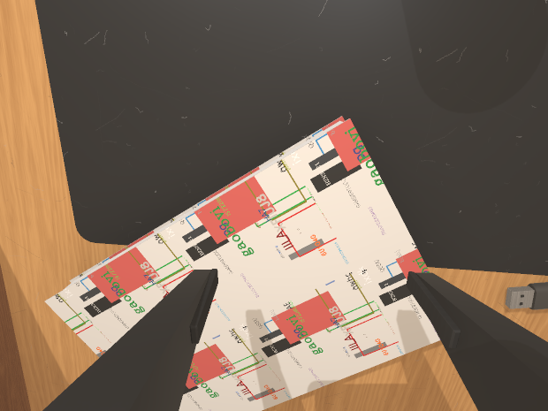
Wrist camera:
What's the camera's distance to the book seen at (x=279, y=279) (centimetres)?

16.0 centimetres, roughly.

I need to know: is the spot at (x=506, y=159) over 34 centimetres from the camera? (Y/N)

N

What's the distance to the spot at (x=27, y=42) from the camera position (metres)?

0.149 metres from the camera.

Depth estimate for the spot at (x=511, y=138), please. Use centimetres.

It's 15.2 centimetres away.

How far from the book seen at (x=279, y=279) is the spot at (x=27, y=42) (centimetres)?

Roughly 17.3 centimetres.

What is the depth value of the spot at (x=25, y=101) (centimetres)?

Around 15.8 centimetres.

